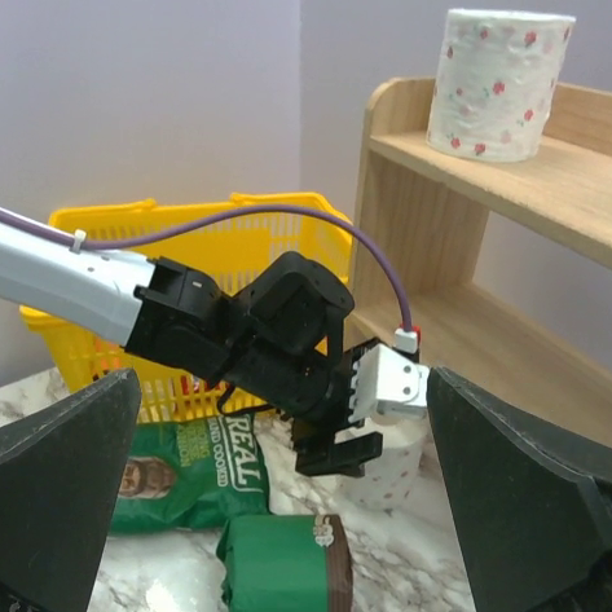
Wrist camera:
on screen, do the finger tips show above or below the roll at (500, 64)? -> below
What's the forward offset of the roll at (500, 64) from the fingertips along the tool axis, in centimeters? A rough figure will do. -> 34 centimeters
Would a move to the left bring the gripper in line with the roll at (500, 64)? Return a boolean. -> false
